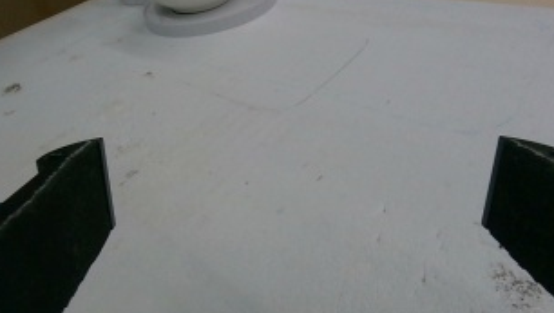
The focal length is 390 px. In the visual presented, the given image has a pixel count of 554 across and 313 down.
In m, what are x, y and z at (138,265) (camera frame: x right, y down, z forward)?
(-0.074, 0.058, 0.207)

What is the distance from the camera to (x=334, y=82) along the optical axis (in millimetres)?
314

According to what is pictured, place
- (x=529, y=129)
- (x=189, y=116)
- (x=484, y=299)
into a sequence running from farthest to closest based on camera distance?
(x=189, y=116), (x=529, y=129), (x=484, y=299)

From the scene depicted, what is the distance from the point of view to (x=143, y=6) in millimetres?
531

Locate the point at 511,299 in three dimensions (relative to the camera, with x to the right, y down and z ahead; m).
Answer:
(0.097, 0.059, 0.171)

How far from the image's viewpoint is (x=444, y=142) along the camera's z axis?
9.68 inches

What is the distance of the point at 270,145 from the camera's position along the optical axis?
10.46 inches

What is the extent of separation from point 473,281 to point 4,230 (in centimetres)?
18.1

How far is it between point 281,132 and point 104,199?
193 millimetres

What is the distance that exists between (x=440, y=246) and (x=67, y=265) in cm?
16.9

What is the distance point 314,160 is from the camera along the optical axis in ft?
0.819

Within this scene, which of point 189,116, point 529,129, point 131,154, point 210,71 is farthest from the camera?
point 210,71

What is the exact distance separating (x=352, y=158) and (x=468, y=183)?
65mm

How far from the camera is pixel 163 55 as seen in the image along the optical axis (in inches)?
15.78

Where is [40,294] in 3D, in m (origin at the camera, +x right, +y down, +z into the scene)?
(-0.040, 0.023, 0.064)

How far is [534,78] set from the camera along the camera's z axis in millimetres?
281

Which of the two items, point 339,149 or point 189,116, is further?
point 189,116

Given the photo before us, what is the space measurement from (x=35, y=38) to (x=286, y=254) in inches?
19.41

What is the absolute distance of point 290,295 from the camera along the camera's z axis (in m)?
0.184

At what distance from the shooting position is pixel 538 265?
8.2 centimetres

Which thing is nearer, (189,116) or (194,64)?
(189,116)

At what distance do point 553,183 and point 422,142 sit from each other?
0.577 feet

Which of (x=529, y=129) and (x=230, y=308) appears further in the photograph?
(x=529, y=129)
